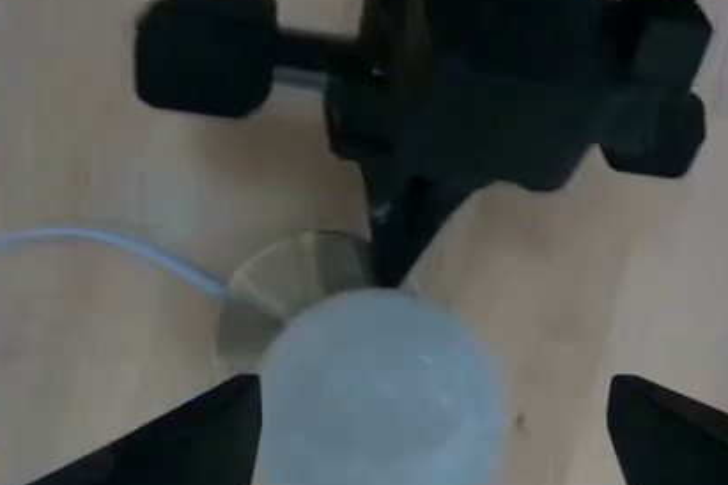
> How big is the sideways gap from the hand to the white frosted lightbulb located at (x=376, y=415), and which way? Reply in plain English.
For the white frosted lightbulb located at (x=376, y=415): 1.2 cm to the left.
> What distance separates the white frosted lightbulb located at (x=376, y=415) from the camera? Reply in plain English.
About 13.1 cm from the camera.
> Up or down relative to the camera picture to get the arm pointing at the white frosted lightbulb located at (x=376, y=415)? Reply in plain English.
Should be down.
